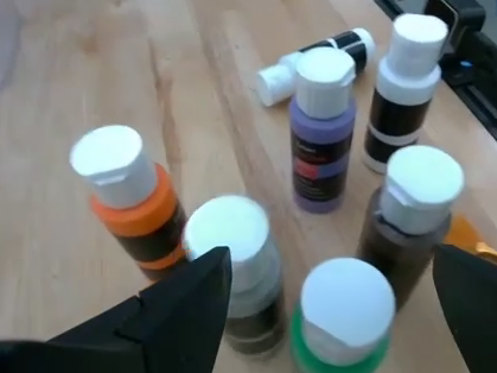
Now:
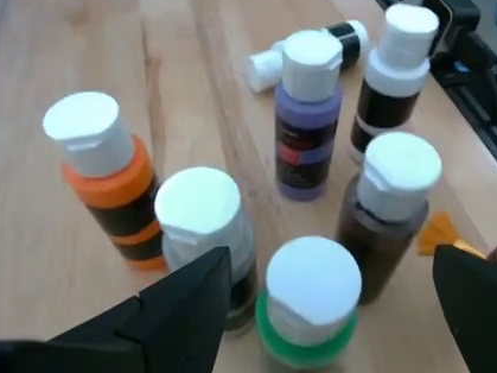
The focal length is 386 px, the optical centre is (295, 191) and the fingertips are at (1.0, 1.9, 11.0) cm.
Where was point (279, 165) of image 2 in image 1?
[296, 179]
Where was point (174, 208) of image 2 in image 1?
[206, 238]
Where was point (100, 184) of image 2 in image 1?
[127, 214]
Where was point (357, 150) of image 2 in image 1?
[372, 158]
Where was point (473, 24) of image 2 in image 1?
[479, 24]
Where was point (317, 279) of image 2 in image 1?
[350, 301]
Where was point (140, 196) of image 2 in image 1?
[165, 223]
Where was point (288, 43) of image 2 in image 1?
[300, 61]
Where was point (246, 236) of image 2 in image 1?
[273, 261]
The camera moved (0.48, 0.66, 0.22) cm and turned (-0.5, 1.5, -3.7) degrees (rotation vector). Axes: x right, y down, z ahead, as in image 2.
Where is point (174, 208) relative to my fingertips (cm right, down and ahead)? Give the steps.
Match in image 1: (206, 238)
Lens distortion: small
With the camera's turn undone = (206, 238) rotated by (0.5, -1.5, 3.7) degrees = (193, 229)
Shift in y = 229 - 208 = 21 px
Pixels from centre = 229 - 191 = 38 px
Depth = (focal length * move down - pixels from centre * move ahead) / shift = (386 * 0.66 - 38 * 0.22) / 21 = (254.76 - 8.36) / 21 = 246.4 / 21 = 11.7 cm
Right of the camera = (x - centre x) * depth / focal length = (174 - 295) * 11.7 / 386 = -3.7 cm
Down from the camera = (y - centre y) * depth / focal length = (208 - 191) * 11.7 / 386 = 0.5 cm
From the fingertips = (right, down, depth) - fingertips = (-3.7, 0.5, 11.7) - (1.0, 1.9, 11.0) = (-4.7, -1.4, 0.7) cm
If I closed now, would that point be between the fingertips? maybe
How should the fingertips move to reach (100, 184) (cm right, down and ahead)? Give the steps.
Match in image 1: (127, 214)
Lens distortion: small
With the camera's turn undone = (127, 214) rotated by (0.5, -1.5, 3.7) degrees = (114, 200)
Shift in y = 200 - 184 = 16 px
Pixels from centre = 200 - 191 = 9 px
Depth = (focal length * move down - pixels from centre * move ahead) / shift = (386 * 0.66 - 9 * 0.22) / 16 = (254.76 - 1.98) / 16 = 252.78 / 16 = 15.8 cm
Right of the camera = (x - centre x) * depth / focal length = (100 - 295) * 15.8 / 386 = -8.0 cm
Down from the camera = (y - centre y) * depth / focal length = (184 - 191) * 15.8 / 386 = -0.3 cm
From the fingertips = (right, down, depth) - fingertips = (-8.0, -0.3, 15.8) - (1.0, 1.9, 11.0) = (-9.0, -2.2, 4.8) cm
If I closed now, would that point be between the fingertips? no
